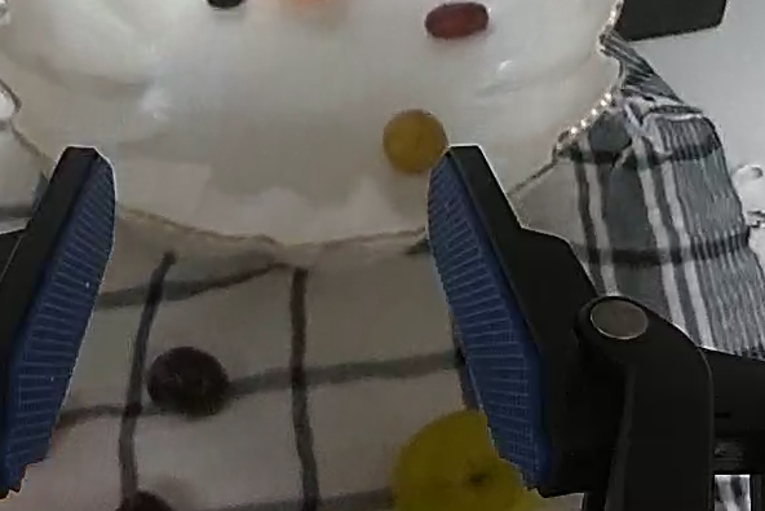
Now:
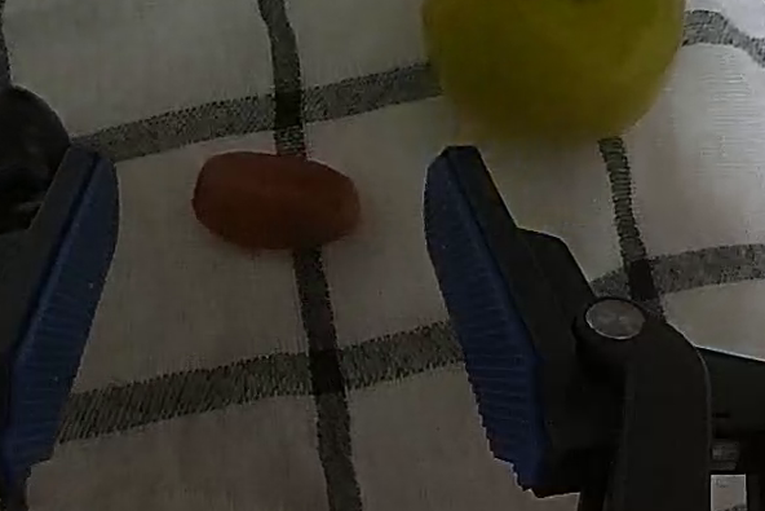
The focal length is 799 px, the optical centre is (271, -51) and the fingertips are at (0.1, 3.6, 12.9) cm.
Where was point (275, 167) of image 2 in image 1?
out of view
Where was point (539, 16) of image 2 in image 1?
[452, 498]
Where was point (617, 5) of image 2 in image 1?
[497, 494]
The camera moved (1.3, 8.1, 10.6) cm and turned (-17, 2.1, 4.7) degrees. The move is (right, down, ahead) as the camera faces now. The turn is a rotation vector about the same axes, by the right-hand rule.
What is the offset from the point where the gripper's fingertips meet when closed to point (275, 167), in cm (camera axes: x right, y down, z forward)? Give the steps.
Match in image 1: out of view, so can't triangulate
Depth by eye ≈ 13.7 cm
Right of the camera = (x - centre x) * depth / focal length = (275 - 271) * 13.7 / 799 = 0.1 cm
Down from the camera = (y - centre y) * depth / focal length = (167 - (-51)) * 13.7 / 799 = 3.7 cm
From the fingertips = (right, down, depth) - fingertips = (0.1, 3.7, 13.7) - (0.1, 3.6, 12.9) = (0.0, 0.1, 0.8) cm
Between the fingers? maybe
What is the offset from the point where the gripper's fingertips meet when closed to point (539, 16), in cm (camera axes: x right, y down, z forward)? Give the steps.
Match in image 1: (452, 498)
Lens distortion: too large to triangulate
Depth by eye ≈ 12.1 cm
Right of the camera = (x - centre x) * depth / focal length = (539 - 271) * 12.1 / 799 = 4.1 cm
Down from the camera = (y - centre y) * depth / focal length = (16 - (-51)) * 12.1 / 799 = 1.0 cm
From the fingertips = (right, down, depth) - fingertips = (4.1, 1.0, 12.1) - (0.1, 3.6, 12.9) = (4.0, -2.6, -0.8) cm
Between the fingers? no
